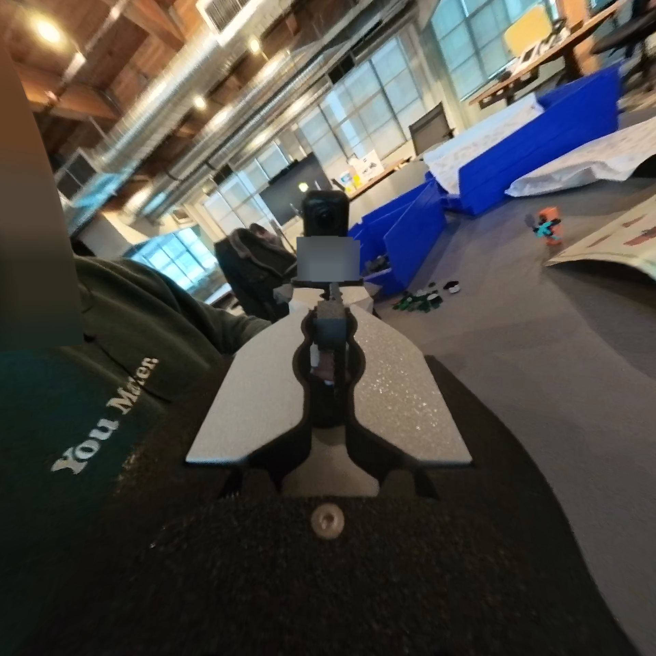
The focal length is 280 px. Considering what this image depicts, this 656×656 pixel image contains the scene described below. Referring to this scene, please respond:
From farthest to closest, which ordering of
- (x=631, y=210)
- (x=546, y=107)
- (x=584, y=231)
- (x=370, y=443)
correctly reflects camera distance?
(x=546, y=107) > (x=584, y=231) > (x=631, y=210) > (x=370, y=443)

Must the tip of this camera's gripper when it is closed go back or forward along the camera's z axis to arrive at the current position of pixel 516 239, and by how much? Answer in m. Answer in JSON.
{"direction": "forward", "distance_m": 0.262}

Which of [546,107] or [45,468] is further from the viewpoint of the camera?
[546,107]

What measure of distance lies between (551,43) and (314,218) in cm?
363.1

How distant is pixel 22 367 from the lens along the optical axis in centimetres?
19.5

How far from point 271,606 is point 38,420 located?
9.37 inches

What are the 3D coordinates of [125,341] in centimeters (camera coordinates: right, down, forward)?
(-19.7, 1.3, 26.8)

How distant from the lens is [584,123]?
0.49 m

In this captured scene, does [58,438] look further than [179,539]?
Yes

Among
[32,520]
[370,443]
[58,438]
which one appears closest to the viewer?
[370,443]

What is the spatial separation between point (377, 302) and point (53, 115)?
457.9 centimetres

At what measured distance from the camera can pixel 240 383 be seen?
0.275 ft

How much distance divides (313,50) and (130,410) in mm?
5878

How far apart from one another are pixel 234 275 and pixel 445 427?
140.6 centimetres

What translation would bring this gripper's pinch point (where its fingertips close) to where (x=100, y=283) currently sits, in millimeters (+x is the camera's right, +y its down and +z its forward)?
(-256, -41, 166)

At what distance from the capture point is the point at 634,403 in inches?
6.79

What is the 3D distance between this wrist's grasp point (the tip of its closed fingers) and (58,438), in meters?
0.21

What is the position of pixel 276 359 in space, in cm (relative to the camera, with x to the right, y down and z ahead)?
(-1.8, 1.1, 9.4)

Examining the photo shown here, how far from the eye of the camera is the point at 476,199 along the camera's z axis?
0.55 metres

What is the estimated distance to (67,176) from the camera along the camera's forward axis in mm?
3315

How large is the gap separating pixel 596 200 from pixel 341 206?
367 millimetres

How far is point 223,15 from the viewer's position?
2559mm

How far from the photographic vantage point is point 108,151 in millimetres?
3262

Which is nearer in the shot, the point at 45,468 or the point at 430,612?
the point at 430,612

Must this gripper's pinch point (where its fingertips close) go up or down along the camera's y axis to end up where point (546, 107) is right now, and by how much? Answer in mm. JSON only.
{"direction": "up", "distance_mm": 486}

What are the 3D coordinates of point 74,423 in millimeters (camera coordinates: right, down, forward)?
(-182, 68, 197)

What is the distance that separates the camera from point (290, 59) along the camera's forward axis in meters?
4.14
